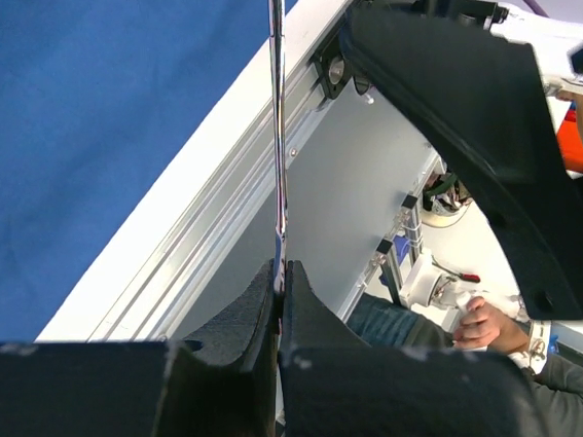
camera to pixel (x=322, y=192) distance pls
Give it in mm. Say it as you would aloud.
five hundred forty-nine millimetres
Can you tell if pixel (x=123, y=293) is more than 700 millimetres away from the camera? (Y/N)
N
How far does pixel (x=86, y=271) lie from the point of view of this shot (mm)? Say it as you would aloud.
two hundred ninety-six millimetres
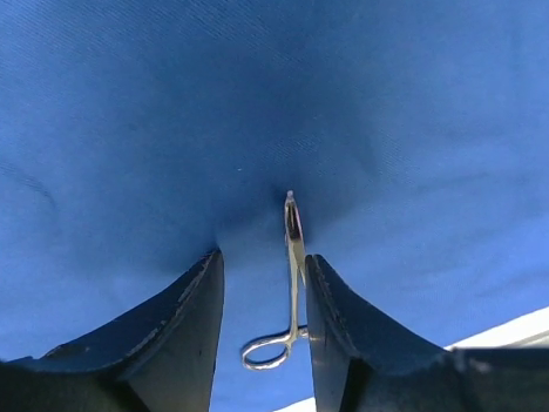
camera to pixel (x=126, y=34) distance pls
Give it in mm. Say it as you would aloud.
ninety-four millimetres
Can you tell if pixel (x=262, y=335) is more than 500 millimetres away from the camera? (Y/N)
N
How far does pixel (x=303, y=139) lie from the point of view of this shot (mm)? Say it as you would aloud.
one hundred twenty-two millimetres
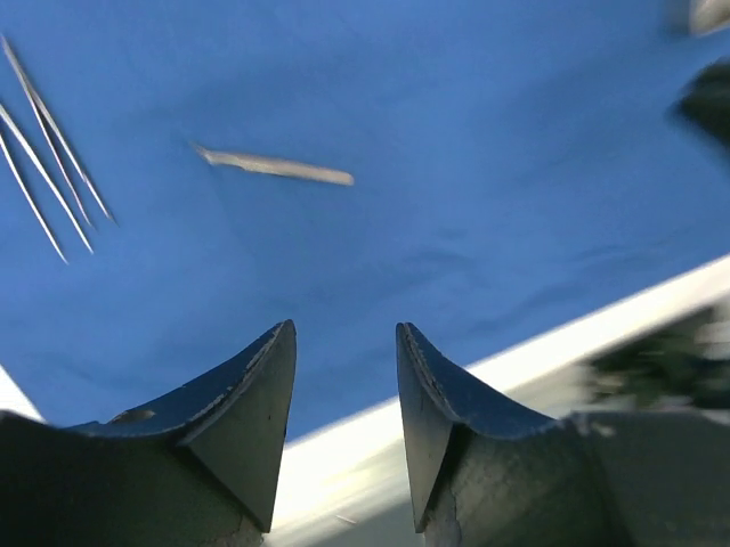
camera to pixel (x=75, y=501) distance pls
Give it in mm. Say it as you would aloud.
forty-two millimetres
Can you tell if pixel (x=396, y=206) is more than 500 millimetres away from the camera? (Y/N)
N
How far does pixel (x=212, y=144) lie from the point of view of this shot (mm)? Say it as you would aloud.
three hundred five millimetres
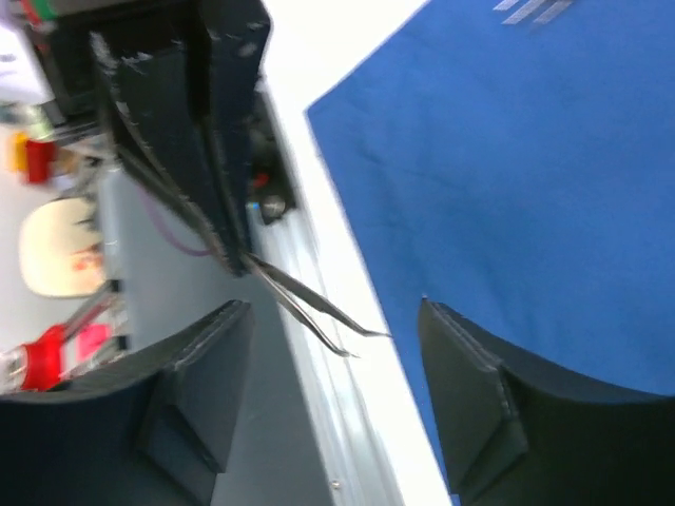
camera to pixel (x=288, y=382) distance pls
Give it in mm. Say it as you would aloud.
five hundred seventeen millimetres
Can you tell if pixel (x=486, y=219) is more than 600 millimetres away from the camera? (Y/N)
N
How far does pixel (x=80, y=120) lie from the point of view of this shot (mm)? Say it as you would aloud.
one hundred sixty-three millimetres
